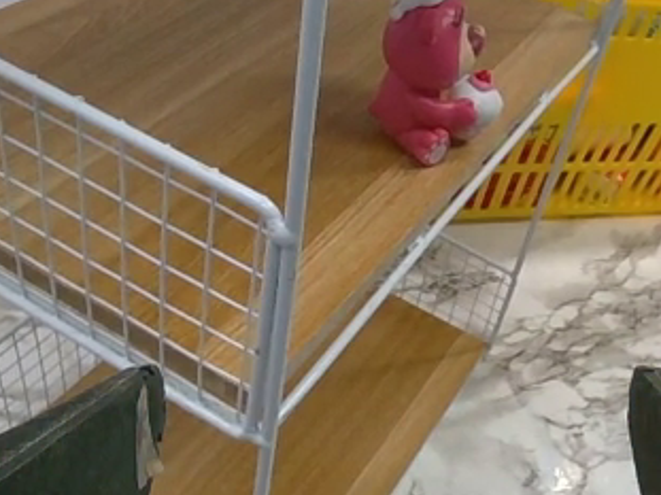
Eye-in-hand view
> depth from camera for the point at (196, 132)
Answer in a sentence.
Measured from the camera, the point at (196, 132) is 30.2 cm away.
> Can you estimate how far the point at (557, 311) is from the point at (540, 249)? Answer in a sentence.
The point at (557, 311) lies at a distance from the point at (540, 249) of about 6.9 cm.
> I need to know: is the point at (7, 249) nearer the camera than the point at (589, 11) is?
Yes.
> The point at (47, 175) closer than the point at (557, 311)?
Yes.
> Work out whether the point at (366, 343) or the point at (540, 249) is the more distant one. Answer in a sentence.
Of the two, the point at (366, 343) and the point at (540, 249), the farther is the point at (540, 249).
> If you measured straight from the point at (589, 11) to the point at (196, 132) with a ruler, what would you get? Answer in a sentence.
The actual distance between the point at (589, 11) and the point at (196, 132) is close to 32.9 cm.
